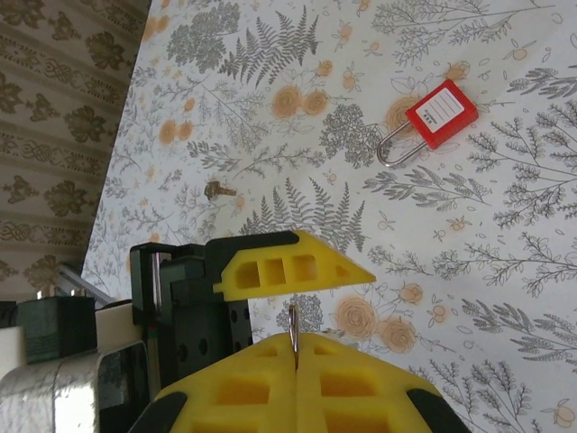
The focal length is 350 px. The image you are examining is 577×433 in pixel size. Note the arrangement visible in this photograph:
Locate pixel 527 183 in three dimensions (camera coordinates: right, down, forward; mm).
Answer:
(183, -25, 269)

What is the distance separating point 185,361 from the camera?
14.0 centimetres

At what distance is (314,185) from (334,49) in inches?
6.03

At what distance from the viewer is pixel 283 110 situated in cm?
41.3

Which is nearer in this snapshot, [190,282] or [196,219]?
[190,282]

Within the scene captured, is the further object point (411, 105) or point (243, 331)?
point (411, 105)

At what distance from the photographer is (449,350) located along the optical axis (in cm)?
28.2

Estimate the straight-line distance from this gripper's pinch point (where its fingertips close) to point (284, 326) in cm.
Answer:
28.9

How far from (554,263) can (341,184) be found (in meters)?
0.187

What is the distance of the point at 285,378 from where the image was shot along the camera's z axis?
68mm

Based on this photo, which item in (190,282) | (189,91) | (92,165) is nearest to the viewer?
(190,282)

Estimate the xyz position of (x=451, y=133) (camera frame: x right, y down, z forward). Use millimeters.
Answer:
(135, -70, 294)

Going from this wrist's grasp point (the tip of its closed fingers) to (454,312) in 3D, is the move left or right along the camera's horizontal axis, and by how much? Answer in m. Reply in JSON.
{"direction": "right", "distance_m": 0.132}

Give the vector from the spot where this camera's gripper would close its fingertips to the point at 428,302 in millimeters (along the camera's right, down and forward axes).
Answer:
(115, 37, 202)

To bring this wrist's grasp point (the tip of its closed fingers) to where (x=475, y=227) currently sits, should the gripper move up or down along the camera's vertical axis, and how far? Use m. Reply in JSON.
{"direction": "up", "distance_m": 0.026}

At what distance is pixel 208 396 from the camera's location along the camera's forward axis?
63mm

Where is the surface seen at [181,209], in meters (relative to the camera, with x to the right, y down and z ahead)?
(-0.152, -0.009, 0.488)

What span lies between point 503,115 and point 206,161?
34.4 centimetres

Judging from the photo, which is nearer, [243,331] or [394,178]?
[243,331]

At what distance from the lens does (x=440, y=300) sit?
0.955 feet

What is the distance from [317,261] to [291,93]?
0.312 meters

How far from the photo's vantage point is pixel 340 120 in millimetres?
369

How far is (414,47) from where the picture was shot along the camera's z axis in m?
0.335

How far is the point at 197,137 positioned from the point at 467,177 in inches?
13.75

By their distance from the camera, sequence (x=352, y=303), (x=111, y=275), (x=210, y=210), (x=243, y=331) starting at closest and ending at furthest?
(x=243, y=331) → (x=352, y=303) → (x=210, y=210) → (x=111, y=275)

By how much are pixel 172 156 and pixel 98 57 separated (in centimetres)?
29.8

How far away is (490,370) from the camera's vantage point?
0.264 metres
